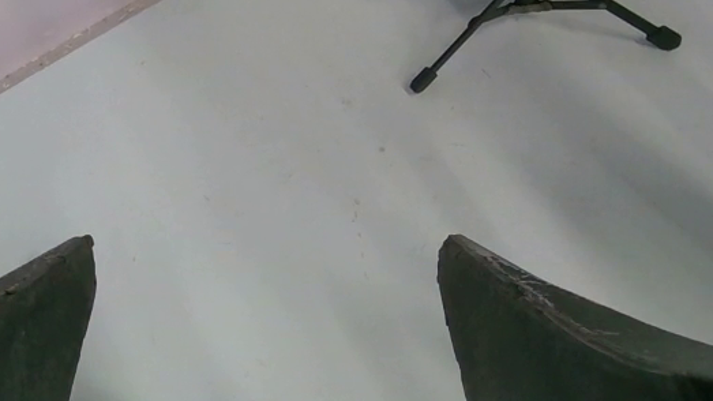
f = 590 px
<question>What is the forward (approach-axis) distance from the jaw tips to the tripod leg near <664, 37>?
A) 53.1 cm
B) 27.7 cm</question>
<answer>B</answer>
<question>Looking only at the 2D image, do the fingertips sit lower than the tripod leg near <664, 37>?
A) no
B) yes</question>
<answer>B</answer>
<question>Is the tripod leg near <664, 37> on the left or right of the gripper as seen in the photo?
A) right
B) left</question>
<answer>A</answer>
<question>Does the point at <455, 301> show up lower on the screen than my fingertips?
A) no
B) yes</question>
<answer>B</answer>
